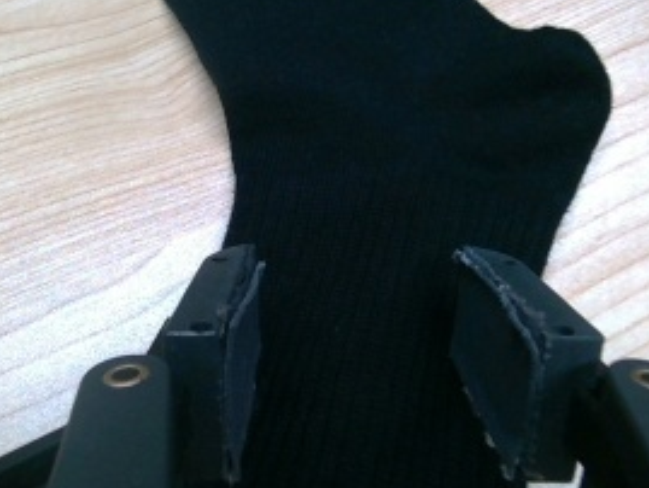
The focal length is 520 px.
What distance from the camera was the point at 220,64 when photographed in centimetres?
14.2

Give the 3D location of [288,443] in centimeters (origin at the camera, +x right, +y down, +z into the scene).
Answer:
(-0.6, 3.3, 8.6)

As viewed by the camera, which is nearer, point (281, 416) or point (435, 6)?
point (281, 416)

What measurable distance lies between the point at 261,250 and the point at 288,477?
4.1cm

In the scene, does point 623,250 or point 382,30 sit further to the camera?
point 382,30

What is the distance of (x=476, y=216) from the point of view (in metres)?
0.106

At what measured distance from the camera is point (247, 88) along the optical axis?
0.137 meters

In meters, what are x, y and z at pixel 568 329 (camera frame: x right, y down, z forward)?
(0.032, 0.011, 0.071)

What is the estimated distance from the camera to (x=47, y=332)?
4.38 inches

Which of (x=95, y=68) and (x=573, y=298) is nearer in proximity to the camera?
(x=573, y=298)

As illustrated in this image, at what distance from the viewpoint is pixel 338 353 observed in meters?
0.092

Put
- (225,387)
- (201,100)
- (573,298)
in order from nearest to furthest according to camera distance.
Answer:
1. (225,387)
2. (573,298)
3. (201,100)

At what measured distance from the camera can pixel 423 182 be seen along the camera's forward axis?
4.32 inches

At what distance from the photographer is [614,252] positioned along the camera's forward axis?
0.122 meters

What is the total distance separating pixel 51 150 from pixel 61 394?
0.063 m

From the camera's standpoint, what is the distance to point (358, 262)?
0.100m

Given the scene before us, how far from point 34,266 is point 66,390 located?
0.101ft

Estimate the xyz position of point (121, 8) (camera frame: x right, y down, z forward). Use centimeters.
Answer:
(-6.1, -7.0, 15.4)

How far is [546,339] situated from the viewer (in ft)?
0.226

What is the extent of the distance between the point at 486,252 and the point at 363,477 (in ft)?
0.143

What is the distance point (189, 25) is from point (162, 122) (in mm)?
34

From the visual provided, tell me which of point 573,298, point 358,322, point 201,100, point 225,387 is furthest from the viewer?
point 201,100

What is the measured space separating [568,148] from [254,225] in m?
0.082
